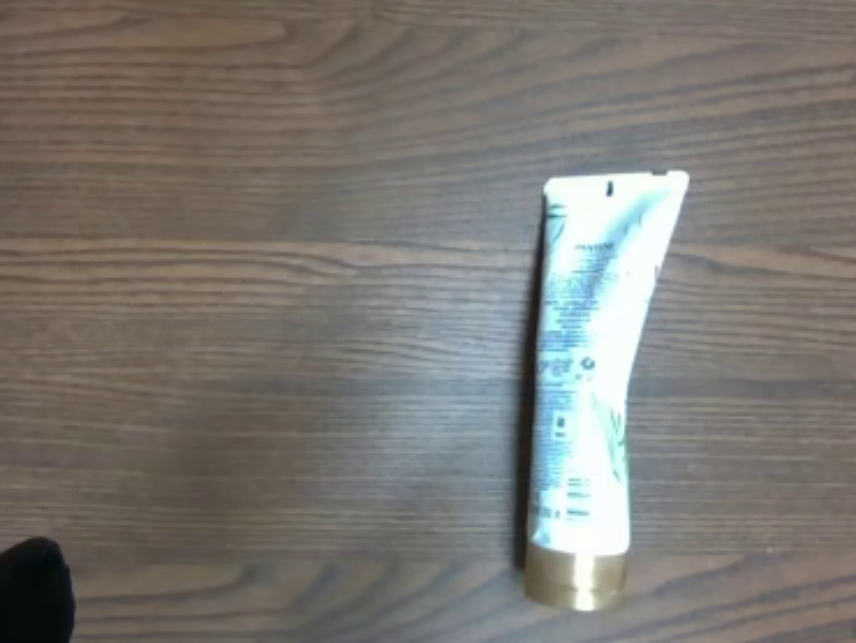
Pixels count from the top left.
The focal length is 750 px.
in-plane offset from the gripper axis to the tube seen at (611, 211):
3.1 inches right, 1.8 inches down.
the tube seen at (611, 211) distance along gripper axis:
11.3 inches.
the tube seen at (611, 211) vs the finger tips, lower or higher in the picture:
Higher.
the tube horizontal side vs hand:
Right.
